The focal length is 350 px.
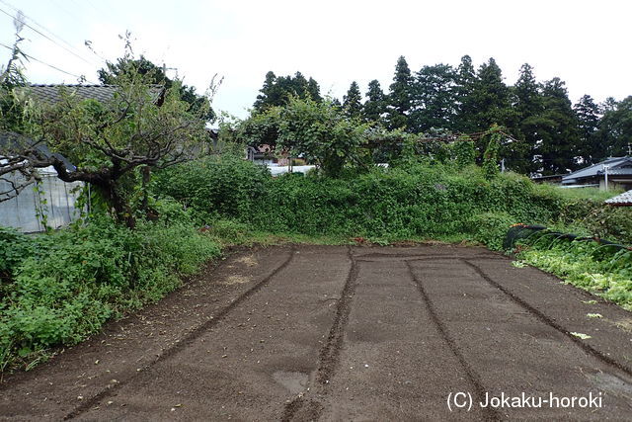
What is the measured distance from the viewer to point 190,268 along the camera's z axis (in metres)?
5.54

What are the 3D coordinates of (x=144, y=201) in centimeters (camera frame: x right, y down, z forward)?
(-286, -16, 587)

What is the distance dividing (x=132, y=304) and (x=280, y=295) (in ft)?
5.77

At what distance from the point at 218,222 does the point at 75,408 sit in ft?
21.9

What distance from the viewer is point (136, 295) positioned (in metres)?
4.23

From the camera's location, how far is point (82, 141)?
4.11m

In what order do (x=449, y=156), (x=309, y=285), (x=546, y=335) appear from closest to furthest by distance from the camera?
1. (x=546, y=335)
2. (x=309, y=285)
3. (x=449, y=156)

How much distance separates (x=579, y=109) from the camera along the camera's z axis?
34.4 metres

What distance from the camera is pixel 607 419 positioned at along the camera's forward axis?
208 centimetres

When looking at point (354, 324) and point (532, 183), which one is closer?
point (354, 324)

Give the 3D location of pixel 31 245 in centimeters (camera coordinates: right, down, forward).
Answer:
(-335, 41, 414)

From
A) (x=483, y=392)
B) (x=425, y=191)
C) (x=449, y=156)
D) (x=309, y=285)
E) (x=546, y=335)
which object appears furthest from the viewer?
(x=449, y=156)

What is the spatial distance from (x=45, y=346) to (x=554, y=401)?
386 cm

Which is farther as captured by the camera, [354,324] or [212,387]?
[354,324]

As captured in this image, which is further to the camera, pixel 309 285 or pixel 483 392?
pixel 309 285

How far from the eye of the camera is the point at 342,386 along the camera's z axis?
2432 mm

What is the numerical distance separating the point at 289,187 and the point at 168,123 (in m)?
5.22

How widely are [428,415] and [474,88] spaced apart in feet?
97.2

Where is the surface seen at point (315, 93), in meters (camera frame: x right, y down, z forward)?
(-0.04, -10.27, 30.77)

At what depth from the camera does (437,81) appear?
108 ft

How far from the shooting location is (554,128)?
2830 centimetres

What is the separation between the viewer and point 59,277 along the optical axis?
3715 mm

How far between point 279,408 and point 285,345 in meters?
0.98
